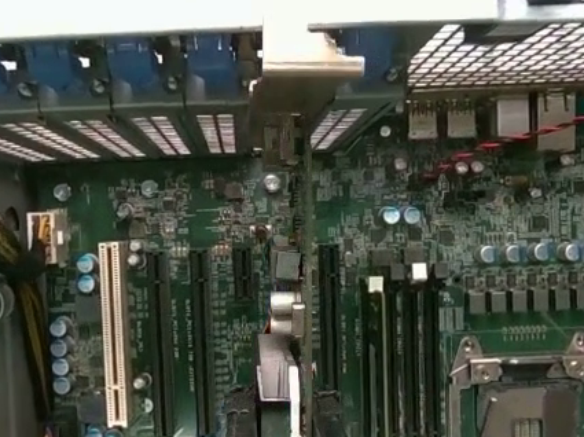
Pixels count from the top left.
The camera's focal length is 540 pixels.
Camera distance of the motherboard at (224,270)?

Looks like 0.256 m.

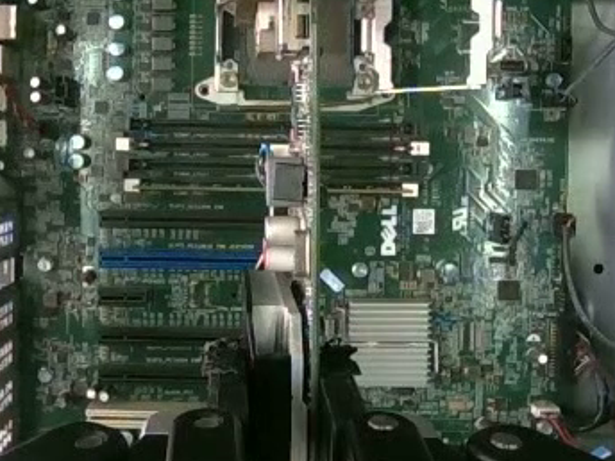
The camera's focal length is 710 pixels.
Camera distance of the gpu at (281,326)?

Looks like 0.148 m.

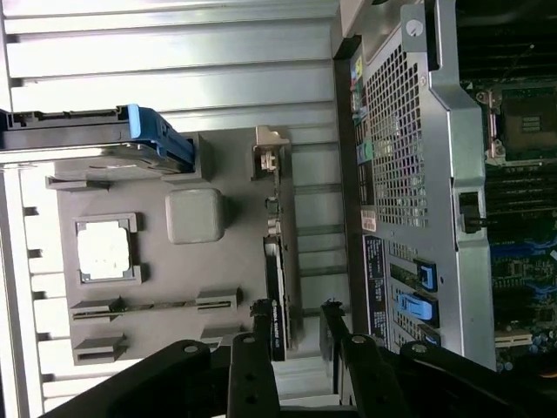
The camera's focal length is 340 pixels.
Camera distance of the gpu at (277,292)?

Looks like 0.248 m.

